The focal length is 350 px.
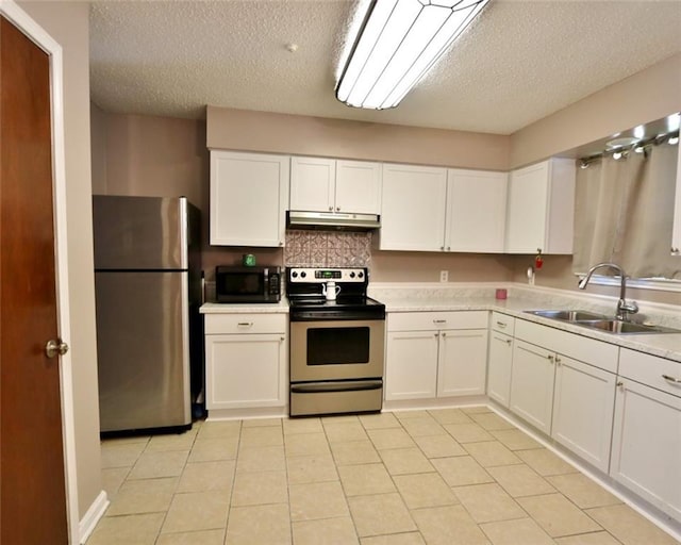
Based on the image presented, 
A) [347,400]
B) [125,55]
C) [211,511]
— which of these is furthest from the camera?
[347,400]

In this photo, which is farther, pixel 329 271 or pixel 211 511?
pixel 329 271

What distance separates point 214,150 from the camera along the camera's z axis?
2771mm

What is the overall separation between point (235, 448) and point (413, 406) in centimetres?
145

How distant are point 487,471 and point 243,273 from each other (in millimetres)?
2137

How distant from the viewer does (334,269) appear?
10.3 ft

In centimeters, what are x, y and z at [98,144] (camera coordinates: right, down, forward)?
(-196, -104, 284)

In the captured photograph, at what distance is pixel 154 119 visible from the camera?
301 centimetres

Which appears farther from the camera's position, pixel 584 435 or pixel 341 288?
pixel 341 288

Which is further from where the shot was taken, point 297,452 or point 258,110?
point 258,110

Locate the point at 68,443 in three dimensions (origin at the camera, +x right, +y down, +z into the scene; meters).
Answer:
(-1.11, 0.70, 1.44)

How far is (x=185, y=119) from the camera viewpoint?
3.06 metres

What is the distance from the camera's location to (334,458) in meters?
2.21

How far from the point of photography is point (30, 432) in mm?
1221

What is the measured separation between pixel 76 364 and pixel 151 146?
216 centimetres

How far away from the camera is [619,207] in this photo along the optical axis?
8.11ft

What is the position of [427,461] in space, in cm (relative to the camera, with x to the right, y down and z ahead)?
(54, 118, 220)

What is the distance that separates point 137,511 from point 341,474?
41.4 inches

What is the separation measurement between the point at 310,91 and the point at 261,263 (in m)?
1.48

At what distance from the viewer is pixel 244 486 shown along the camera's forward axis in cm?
193

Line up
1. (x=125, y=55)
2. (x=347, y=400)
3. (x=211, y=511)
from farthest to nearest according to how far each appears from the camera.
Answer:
(x=347, y=400)
(x=125, y=55)
(x=211, y=511)

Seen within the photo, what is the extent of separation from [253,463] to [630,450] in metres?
2.06

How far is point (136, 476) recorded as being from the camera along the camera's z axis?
2.00 metres
